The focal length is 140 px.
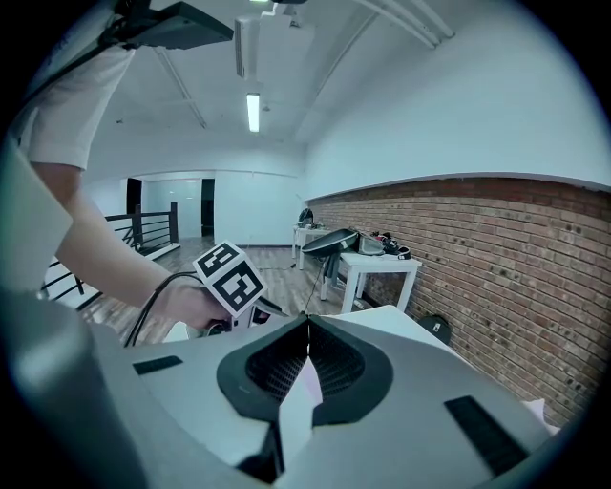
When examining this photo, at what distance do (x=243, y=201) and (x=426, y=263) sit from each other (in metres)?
3.99

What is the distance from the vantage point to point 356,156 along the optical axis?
1.66 m

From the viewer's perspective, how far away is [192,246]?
3.31 metres

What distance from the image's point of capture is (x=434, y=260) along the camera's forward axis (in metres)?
0.94

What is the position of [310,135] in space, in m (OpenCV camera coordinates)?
(0.056, -2.837, 3.092)

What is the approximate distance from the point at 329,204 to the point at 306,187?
1.26 m

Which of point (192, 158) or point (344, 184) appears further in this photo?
point (192, 158)

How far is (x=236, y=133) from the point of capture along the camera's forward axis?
9.889 ft

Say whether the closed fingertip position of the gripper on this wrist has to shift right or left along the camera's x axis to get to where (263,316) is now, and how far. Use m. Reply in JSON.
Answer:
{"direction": "left", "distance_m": 0.070}

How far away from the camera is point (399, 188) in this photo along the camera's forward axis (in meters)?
1.24

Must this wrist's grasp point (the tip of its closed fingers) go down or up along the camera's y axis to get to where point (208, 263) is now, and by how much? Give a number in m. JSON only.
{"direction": "up", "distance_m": 0.033}

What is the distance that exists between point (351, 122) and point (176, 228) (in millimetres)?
4674

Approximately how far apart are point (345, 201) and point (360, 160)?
27.02 inches

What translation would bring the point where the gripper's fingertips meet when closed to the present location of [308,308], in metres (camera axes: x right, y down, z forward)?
(0.011, 0.607, 1.413)

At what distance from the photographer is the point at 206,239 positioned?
165.46 inches

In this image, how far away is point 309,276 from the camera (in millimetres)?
2325

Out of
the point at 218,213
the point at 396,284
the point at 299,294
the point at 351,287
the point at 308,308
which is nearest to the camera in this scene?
the point at 351,287

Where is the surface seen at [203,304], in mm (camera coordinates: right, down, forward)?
(-135, 73, 156)

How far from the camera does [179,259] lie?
7.924ft

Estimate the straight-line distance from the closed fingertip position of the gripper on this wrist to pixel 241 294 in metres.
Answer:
0.11

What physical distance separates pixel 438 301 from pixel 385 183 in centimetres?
119.6

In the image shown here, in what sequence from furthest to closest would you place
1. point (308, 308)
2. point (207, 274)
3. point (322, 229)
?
point (322, 229), point (308, 308), point (207, 274)

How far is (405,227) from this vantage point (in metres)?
1.21

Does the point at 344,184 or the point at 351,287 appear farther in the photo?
the point at 344,184

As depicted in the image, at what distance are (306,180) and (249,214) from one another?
5.877 ft

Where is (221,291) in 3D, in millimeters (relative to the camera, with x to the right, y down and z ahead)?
(-106, 53, 156)

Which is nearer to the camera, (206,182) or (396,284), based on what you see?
(396,284)
